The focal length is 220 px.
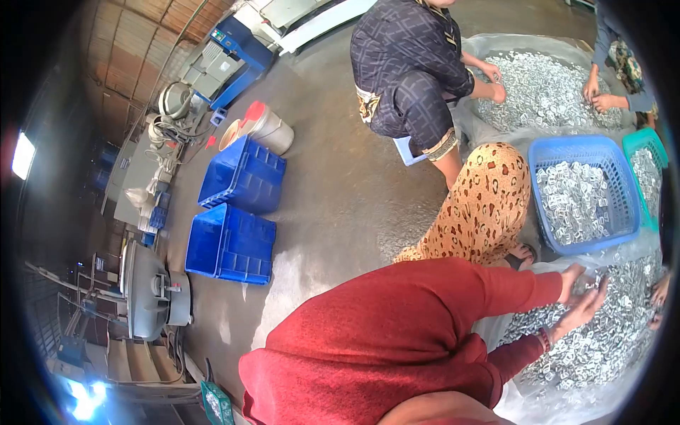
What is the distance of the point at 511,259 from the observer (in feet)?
1.538

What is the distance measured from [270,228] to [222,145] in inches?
37.53

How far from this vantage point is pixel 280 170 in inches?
56.39

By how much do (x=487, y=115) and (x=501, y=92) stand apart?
0.398 ft

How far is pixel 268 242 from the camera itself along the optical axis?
128.6cm

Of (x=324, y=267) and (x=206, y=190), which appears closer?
(x=324, y=267)

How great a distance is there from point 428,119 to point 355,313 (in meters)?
0.456

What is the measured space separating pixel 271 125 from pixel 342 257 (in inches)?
40.32

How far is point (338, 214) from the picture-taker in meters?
1.095

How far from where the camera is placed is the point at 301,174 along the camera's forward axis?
1.351m

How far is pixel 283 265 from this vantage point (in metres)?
1.204

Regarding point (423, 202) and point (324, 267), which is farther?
point (324, 267)

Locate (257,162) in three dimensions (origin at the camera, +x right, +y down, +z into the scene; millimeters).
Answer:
(-552, -343, 1264)

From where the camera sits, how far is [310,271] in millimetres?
1079

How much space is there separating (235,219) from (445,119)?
3.609 ft

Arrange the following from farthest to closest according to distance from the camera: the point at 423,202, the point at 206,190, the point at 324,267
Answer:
the point at 206,190
the point at 324,267
the point at 423,202

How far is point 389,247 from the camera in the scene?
90.2cm

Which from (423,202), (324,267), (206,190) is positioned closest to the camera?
(423,202)

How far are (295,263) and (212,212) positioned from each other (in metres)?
0.632

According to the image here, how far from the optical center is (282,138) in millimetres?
1464

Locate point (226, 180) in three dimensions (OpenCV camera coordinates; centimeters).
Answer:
(-102.0, -31.6, 167.0)

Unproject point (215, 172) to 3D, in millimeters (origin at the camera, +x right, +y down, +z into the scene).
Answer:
(-1104, -382, 1604)
